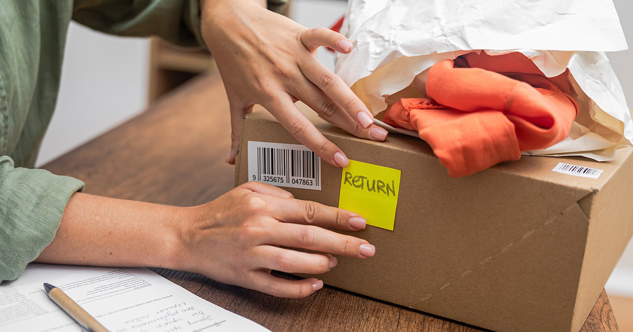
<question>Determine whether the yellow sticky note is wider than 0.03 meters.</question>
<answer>Yes.</answer>
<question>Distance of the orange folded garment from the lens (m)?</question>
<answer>0.511 meters.</answer>
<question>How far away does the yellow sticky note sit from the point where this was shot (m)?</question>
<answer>0.584 meters.</answer>
